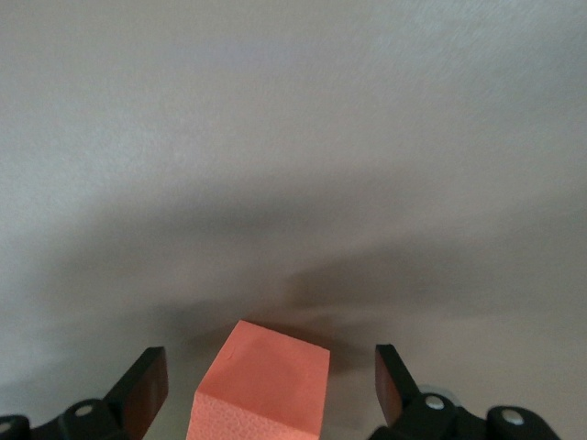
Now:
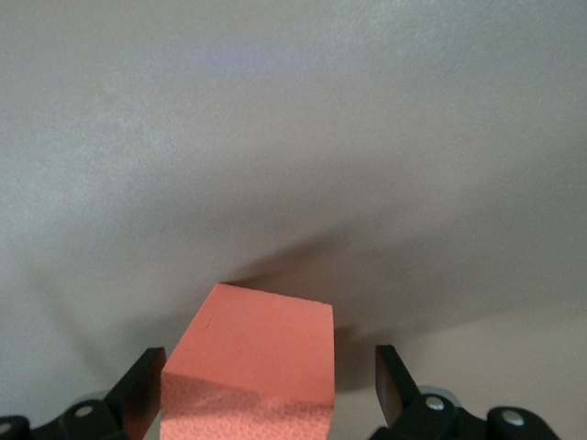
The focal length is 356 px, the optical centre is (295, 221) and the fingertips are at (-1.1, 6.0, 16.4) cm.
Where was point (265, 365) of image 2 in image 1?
[271, 398]
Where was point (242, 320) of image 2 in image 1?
[257, 357]
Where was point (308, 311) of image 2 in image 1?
[309, 354]
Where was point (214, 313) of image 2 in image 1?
[235, 348]
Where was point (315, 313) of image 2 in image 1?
[314, 358]
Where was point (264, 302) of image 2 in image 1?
[276, 341]
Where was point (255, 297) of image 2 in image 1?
[269, 336]
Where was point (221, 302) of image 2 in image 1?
[242, 338]
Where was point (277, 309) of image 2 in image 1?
[285, 350]
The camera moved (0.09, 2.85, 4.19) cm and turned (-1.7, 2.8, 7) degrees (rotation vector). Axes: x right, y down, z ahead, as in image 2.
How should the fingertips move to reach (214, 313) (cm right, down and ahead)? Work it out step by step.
Same point in image 1: (235, 348)
Lens distortion: small
Without the rotation = (235, 348) rotated by (1.7, -2.8, -7) degrees = (233, 345)
Disparity in y = 345 − 313 = 32 px
Pixels from centre = 345 − 221 = 124 px
Depth = (focal length × move down − pixels from centre × move ahead) / disparity = (356 × 2.85 − 124 × 4.19) / 32 = (1014.6 − 519.56) / 32 = 495.04 / 32 = 15.5 cm
Right of the camera = (x − centre x) × depth / focal length = (214 − 295) × 15.5 / 356 = -3.5 cm
Down from the camera = (y − centre y) × depth / focal length = (313 − 221) × 15.5 / 356 = 4.0 cm
From the fingertips = (right, down, depth) − fingertips = (-3.5, 4.0, 15.5) − (-1.1, 6.0, 16.4) = (-2.4, -2.0, -0.9) cm
Between the fingers? no
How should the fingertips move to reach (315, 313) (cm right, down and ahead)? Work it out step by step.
Same point in image 1: (314, 358)
Lens distortion: small
Without the rotation = (314, 358) rotated by (1.7, -2.8, -7) degrees = (312, 343)
Disparity in y = 343 − 313 = 30 px
Pixels from centre = 343 − 221 = 122 px
Depth = (focal length × move down − pixels from centre × move ahead) / disparity = (356 × 2.85 − 122 × 4.19) / 30 = (1014.6 − 511.18) / 30 = 503.42 / 30 = 16.8 cm
Right of the camera = (x − centre x) × depth / focal length = (315 − 295) × 16.8 / 356 = 0.9 cm
Down from the camera = (y − centre y) × depth / focal length = (313 − 221) × 16.8 / 356 = 4.3 cm
From the fingertips = (right, down, depth) − fingertips = (0.9, 4.3, 16.8) − (-1.1, 6.0, 16.4) = (2.0, -1.7, 0.4) cm
Between the fingers? maybe
